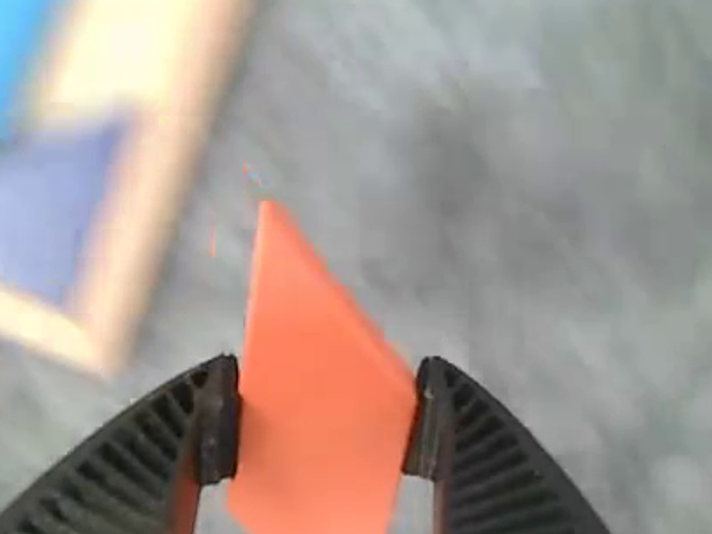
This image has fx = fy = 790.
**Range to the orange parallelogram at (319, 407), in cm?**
11.8 centimeters

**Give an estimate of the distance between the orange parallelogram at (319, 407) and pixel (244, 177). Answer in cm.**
6.5 centimeters

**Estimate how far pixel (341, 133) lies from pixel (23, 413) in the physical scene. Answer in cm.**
9.7 centimeters

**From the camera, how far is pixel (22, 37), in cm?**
15.1 centimeters

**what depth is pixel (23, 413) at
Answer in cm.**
18.0 centimeters

